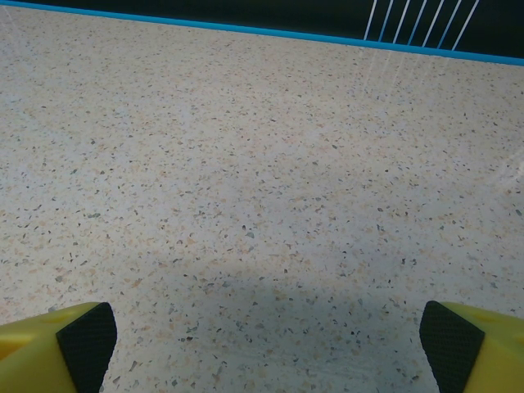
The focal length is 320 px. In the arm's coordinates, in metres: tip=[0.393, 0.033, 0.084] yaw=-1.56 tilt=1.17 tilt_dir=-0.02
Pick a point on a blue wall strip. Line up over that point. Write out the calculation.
Blue wall strip: pixel (153, 20)
Where the gripper would land: (258, 378)
Error right in the picture ≈ -0.135 m
Error up in the picture ≈ 0.395 m
Picture right, in the arm's axes = (cos(yaw), sin(yaw)) = (cos(-1.56), sin(-1.56)) = (0.011, -1.000)
Picture up, in the arm's axes = (-sin(yaw), cos(yaw)) = (1.000, 0.011)
Move = error right × picture right + error up × picture up = -0.135 × (0.011, -1.000) + 0.395 × (1.000, 0.011) = (0.394, 0.139) m
New position = tip + move = (0.393, 0.033) + (0.394, 0.139) = (0.787, 0.172) m
Distance to move = √(0.394² + 0.139²) = 0.418 m
Lined up before the move (within 0.02 m)? 0.418 ≥ 0.02, so no
